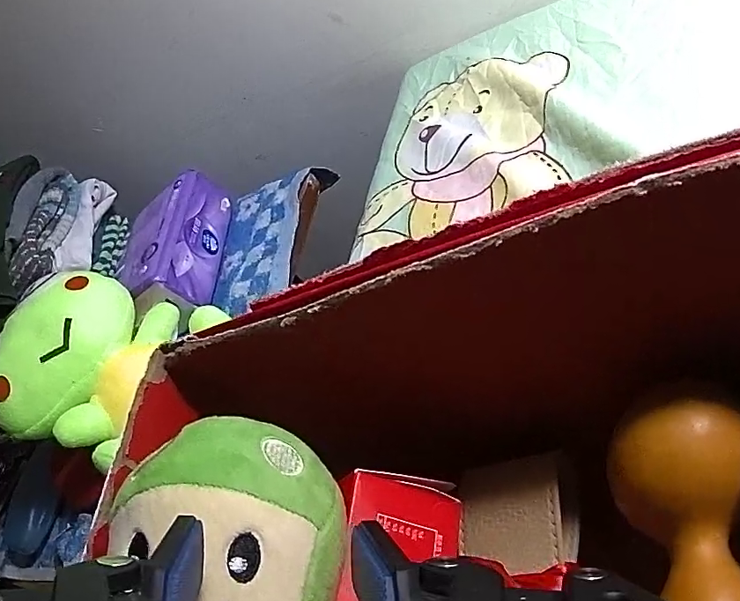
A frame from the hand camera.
which is deeper the spot at pixel [578, 206] or the spot at pixel [61, 419] the spot at pixel [61, 419]
I need to know which is nearer the camera, the spot at pixel [43, 330] or the spot at pixel [114, 241]. the spot at pixel [43, 330]
Is the spot at pixel [660, 262] less than 8 cm from the camera? Return a boolean. false
Distance of the spot at pixel [440, 297] from camera < 10 cm? Return a boolean. false
Camera-to-spot at pixel [242, 500] range? 17.6 cm
Calculate the distance from the spot at pixel [242, 500] to the spot at pixel [114, 241]. 59.6 cm
